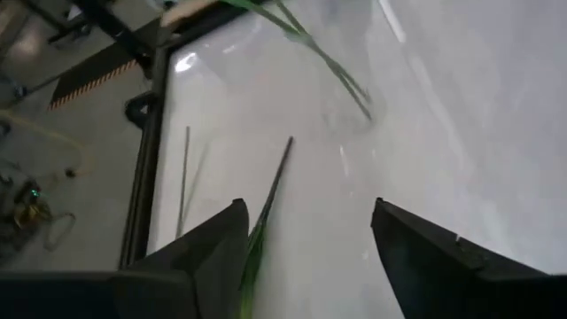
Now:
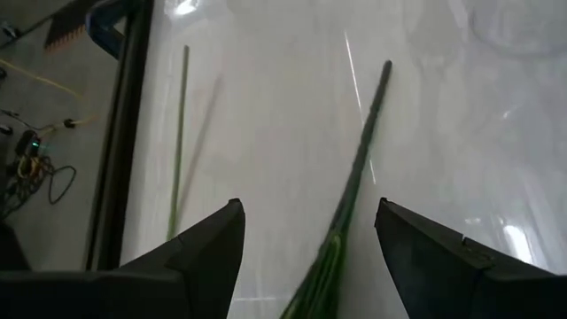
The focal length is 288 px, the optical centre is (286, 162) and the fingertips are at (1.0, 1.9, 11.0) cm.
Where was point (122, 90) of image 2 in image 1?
[149, 152]
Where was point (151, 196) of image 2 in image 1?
[164, 225]
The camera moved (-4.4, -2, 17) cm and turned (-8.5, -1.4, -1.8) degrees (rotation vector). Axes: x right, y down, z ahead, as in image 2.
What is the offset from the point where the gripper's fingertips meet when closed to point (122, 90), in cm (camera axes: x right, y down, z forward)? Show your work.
Same point in image 1: (149, 152)
Lens distortion: small
With the camera's turn undone = (149, 152) rotated by (8.5, 1.4, 1.8) degrees = (156, 105)
Disparity in x = 156 - 122 = 34 px
Pixels from centre = 156 - 286 = -130 px
Depth = (focal length * move right - pixels from centre * move ahead) / disparity = (288 * (-4.4) - (-130) * 17) / 34 = (-1267.2 - (-2210)) / 34 = 942.8 / 34 = 27.7 cm
Right of the camera = (x - centre x) * depth / focal length = (122 - 286) * 27.7 / 288 = -15.8 cm
Down from the camera = (y - centre y) * depth / focal length = (90 - 162) * 27.7 / 288 = -6.9 cm
From the fingertips = (right, down, depth) - fingertips = (-15.8, -6.9, 27.7) - (1.0, 1.9, 11.0) = (-16.8, -8.8, 16.7) cm
Would the fingertips close on that exact spot? no
